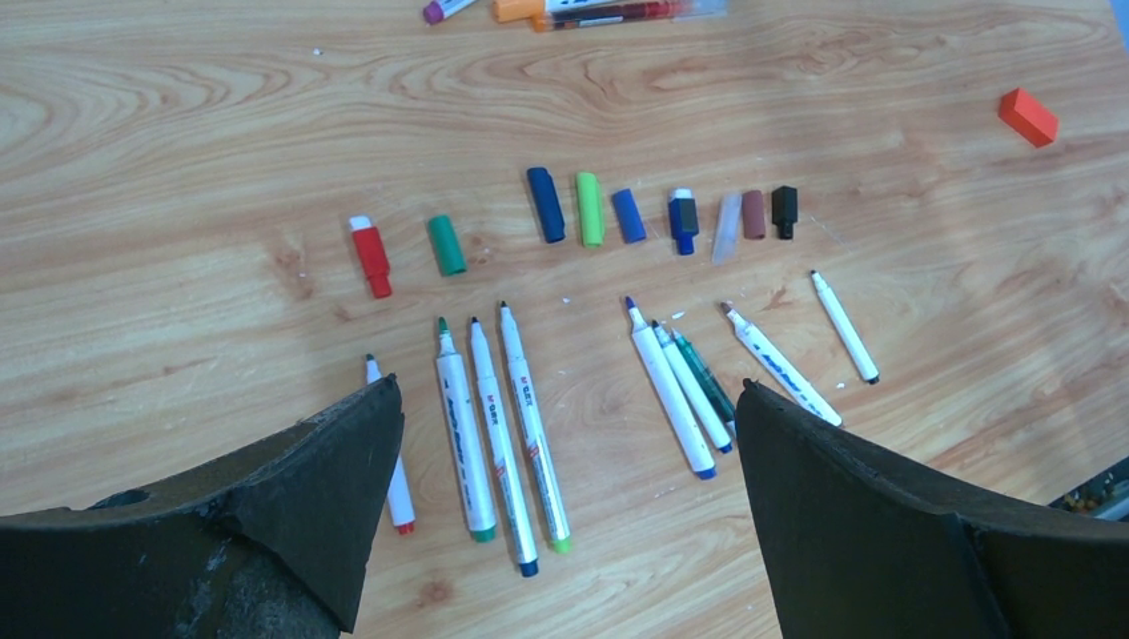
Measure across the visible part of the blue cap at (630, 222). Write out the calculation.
Real size ≈ 3.1 cm
Edge pixels: (620, 190), (636, 241)
Apparent size = √((636 - 620)² + (241 - 190)²) = 53 px
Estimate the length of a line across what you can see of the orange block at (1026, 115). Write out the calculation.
Real size ≈ 5.6 cm
Edge pixels: (1004, 96), (1055, 139)
Apparent size = √((1055 - 1004)² + (139 - 96)²) = 67 px
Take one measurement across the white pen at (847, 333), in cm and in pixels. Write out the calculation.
Real size ≈ 8.4 cm
Edge pixels: (812, 270), (874, 382)
Apparent size = √((874 - 812)² + (382 - 270)²) = 128 px
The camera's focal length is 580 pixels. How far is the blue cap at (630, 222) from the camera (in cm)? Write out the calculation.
Depth = focal length × real size / apparent size = 580 × 3.1 / 53 = 33.9 cm
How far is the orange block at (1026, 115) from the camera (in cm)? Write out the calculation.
Depth = focal length × real size / apparent size = 580 × 5.6 / 67 = 48.5 cm
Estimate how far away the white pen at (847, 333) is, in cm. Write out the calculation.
Depth = focal length × real size / apparent size = 580 × 8.4 / 128 = 38.1 cm
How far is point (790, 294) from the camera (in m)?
0.374
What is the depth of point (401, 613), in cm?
26.8
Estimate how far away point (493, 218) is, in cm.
31.5
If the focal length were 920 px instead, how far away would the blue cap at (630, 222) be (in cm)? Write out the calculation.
Depth = focal length × real size / apparent size = 920 × 3.1 / 53 = 53.8 cm
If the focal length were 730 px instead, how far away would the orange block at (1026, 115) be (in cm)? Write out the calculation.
Depth = focal length × real size / apparent size = 730 × 5.6 / 67 = 61.0 cm
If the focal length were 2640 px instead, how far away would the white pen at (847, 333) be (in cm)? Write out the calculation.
Depth = focal length × real size / apparent size = 2640 × 8.4 / 128 = 173.2 cm
